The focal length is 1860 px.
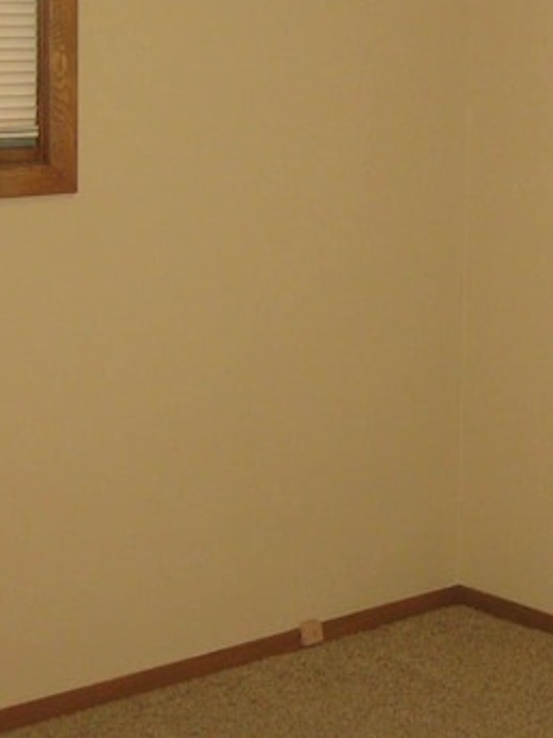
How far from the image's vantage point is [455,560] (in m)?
5.01

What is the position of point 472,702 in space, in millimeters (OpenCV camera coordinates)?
(453, 769, 4316)

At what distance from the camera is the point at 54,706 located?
4.25 meters

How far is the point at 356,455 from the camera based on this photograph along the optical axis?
4737 millimetres

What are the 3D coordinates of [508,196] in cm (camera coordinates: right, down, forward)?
(60, -44, 473)

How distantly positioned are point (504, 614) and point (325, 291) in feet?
3.28

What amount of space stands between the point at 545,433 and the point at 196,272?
103cm

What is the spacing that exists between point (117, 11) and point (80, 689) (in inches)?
60.0

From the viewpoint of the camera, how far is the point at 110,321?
13.9 ft

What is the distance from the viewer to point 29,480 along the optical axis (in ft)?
13.6

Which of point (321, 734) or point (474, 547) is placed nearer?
point (321, 734)

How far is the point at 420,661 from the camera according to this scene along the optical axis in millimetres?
4572

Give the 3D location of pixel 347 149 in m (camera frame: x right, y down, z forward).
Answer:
(0.18, -0.54, 4.58)

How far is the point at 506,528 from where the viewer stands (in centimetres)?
486

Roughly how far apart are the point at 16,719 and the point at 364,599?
40.6 inches

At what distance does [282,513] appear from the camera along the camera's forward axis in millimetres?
4615

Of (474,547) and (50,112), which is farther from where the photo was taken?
(474,547)

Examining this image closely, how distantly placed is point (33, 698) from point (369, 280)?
1.31m

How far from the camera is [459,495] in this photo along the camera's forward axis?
498 centimetres

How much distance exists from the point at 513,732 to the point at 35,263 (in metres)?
1.47
